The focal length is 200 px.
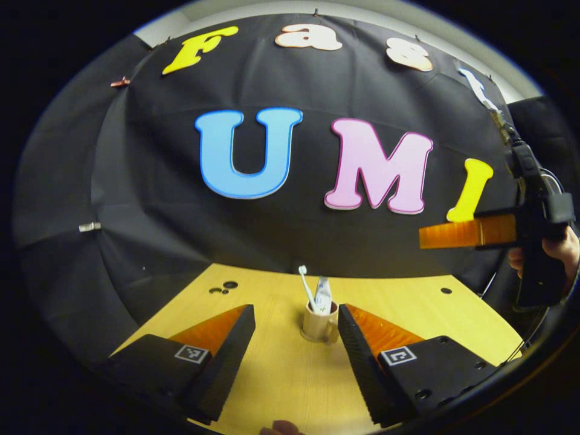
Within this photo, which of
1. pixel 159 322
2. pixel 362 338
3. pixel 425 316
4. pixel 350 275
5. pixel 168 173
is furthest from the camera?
pixel 350 275

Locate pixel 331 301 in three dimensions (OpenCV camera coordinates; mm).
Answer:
(98, 228, 412)

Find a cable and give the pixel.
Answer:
(519, 347)

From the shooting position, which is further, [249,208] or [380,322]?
[249,208]

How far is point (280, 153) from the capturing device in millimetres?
536

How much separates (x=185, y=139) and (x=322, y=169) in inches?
18.06

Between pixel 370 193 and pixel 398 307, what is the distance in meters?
0.442

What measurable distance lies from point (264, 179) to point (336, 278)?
492 mm

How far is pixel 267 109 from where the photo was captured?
490mm

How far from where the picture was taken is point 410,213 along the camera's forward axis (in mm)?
575

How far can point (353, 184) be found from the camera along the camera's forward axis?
562mm

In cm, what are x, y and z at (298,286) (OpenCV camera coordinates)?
(2.7, 27.8, 65.0)

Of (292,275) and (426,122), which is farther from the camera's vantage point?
(292,275)

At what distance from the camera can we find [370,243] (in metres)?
0.633

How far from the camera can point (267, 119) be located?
499mm

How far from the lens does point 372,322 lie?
10.7 centimetres

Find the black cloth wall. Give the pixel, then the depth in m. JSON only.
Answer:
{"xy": [275, 241], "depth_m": 0.665}

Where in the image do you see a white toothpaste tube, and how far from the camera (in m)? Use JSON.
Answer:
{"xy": [324, 295], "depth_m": 0.411}

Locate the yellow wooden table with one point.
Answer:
(287, 380)

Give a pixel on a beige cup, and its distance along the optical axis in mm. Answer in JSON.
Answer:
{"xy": [318, 327], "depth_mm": 377}

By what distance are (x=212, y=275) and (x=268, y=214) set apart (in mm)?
348

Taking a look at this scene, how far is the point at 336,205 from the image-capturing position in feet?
1.926
